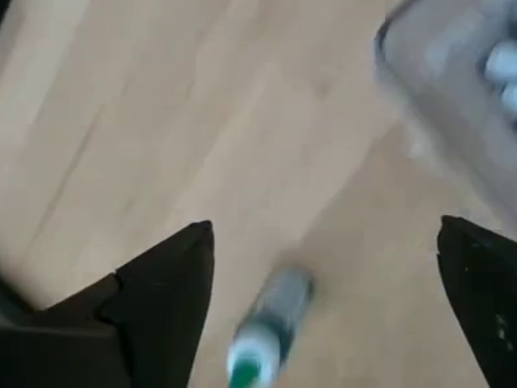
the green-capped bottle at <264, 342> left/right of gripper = left
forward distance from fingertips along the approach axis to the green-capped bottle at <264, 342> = 8.8 centimeters
